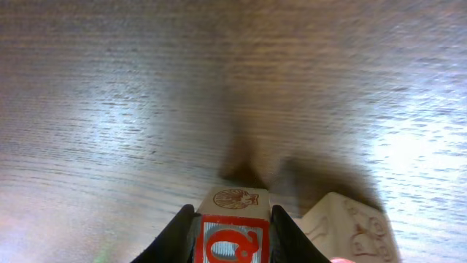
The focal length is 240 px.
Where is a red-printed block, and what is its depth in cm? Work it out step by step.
Position in the image: (232, 240)
Opposite edges: (197, 238), (268, 238)
Size in the image = 268 - 197 = 71 px
Actual size ≈ 2.6 cm
Distance from the camera = focal length × actual size / size in the image = 240 × 2.6 / 71 = 8.8 cm
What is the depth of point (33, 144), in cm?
14.6
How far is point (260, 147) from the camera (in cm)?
10.4
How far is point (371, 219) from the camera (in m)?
0.102
